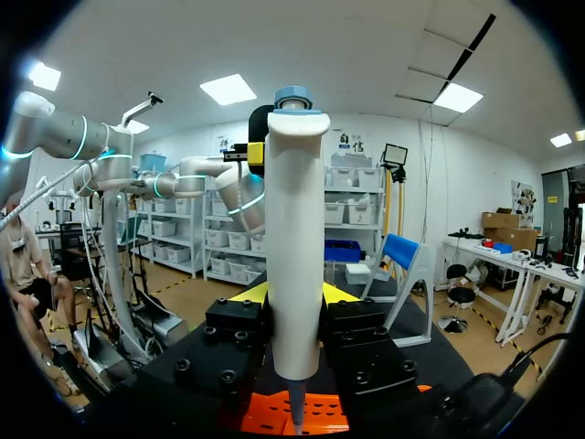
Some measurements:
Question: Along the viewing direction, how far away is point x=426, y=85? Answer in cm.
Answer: 152.1 centimetres.

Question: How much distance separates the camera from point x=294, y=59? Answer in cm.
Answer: 153.4 centimetres.

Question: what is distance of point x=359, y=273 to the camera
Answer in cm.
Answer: 83.1 centimetres.

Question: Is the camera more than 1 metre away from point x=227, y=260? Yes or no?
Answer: Yes.

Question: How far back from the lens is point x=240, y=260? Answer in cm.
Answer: 262.1 centimetres.

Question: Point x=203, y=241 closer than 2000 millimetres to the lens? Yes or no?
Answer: No.

